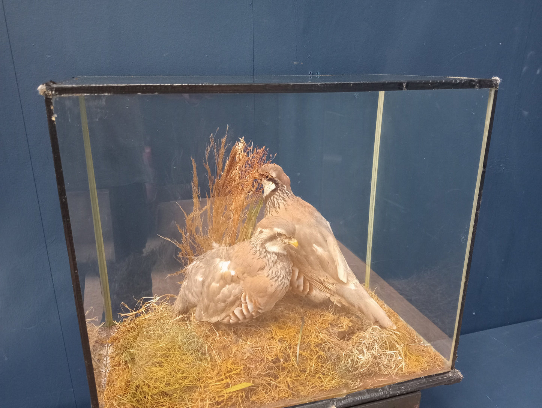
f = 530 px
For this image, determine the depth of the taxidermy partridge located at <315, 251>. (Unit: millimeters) 748
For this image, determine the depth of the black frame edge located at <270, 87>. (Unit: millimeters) 639
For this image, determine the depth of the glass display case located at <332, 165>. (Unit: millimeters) 758
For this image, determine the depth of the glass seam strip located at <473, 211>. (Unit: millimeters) 763
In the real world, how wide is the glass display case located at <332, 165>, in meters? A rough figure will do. 0.56
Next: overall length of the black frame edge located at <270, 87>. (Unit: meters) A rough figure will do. 0.54
